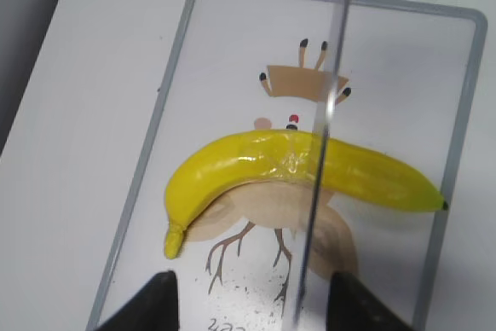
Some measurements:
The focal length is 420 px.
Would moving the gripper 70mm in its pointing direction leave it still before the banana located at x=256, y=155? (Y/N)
Y
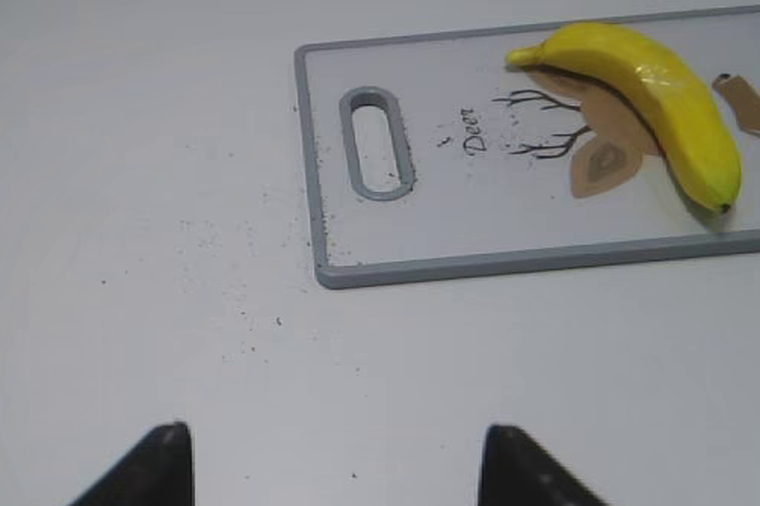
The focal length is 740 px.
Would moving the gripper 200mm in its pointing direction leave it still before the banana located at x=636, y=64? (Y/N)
Y
